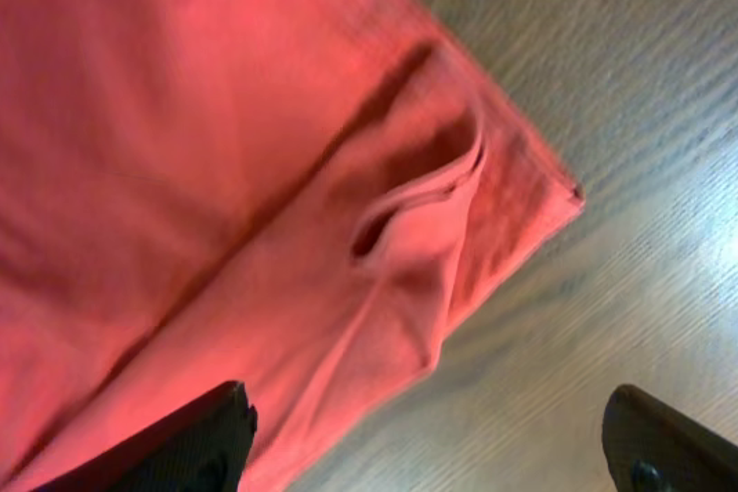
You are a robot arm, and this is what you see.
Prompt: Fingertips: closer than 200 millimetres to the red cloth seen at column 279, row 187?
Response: yep

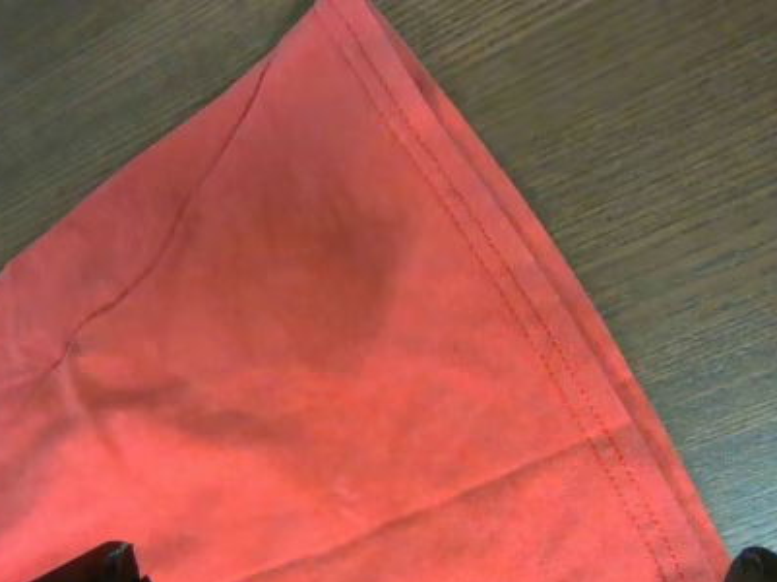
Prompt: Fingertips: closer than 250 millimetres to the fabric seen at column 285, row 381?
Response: yep

